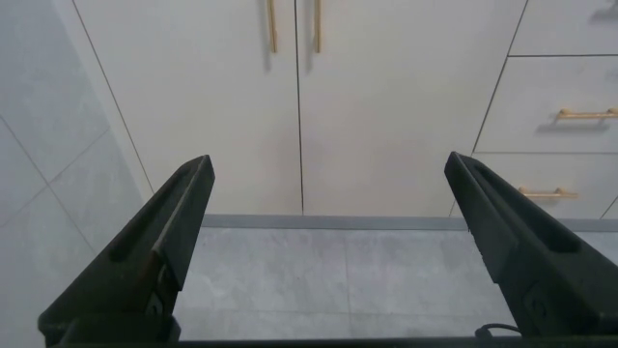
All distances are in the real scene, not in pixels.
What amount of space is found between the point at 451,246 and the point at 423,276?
0.15m

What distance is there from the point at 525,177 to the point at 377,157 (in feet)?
1.32

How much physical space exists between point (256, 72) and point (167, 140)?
0.957 ft

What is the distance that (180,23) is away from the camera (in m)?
0.59

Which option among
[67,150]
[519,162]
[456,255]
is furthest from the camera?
[456,255]

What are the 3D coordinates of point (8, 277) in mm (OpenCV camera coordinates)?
(-498, 166, 507)

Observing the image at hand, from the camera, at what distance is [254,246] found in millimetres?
987

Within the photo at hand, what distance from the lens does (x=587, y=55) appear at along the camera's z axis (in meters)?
0.61

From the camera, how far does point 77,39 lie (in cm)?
61.5

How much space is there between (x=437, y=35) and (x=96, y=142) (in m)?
0.76

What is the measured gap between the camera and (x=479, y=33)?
58.6 centimetres

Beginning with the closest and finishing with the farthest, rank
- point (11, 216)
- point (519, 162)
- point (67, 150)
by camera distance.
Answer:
point (11, 216)
point (67, 150)
point (519, 162)

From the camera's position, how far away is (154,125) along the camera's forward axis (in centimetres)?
73.5

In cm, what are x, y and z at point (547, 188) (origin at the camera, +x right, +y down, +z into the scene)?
(64.8, 2.9, 82.6)

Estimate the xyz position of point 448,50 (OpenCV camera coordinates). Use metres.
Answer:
(0.277, -0.251, 0.607)

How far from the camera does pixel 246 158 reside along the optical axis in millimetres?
789

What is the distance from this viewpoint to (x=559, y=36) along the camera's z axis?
58.6 cm

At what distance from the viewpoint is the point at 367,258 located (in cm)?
93.7

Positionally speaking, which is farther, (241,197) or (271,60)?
(241,197)

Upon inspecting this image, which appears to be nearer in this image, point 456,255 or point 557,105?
point 557,105

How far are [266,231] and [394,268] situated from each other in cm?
41.7

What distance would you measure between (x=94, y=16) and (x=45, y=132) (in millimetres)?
240

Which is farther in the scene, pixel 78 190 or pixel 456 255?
pixel 456 255
